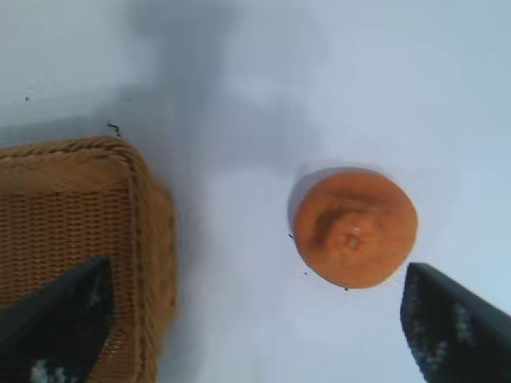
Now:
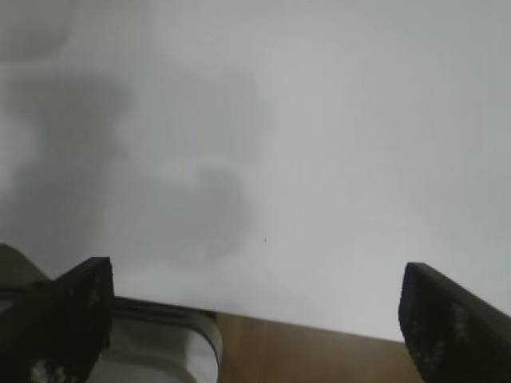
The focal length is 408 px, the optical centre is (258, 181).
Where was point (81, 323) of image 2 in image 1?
on the gripper
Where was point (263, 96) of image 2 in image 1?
out of view
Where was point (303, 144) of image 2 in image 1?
out of view
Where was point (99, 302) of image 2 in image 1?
on the gripper
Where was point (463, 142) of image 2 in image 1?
out of view
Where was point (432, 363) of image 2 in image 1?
on the gripper
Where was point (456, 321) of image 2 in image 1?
on the gripper
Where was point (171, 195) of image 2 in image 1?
out of view
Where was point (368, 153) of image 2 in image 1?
out of view
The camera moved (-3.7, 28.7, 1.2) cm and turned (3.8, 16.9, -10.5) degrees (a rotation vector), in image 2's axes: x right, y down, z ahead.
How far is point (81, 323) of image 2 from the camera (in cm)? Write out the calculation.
In image 1: it moves with the camera, so can't triangulate
Depth ≈ 10.0 cm
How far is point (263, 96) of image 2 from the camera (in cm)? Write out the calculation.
In image 1: out of view, so can't triangulate
Depth ≈ 31.1 cm
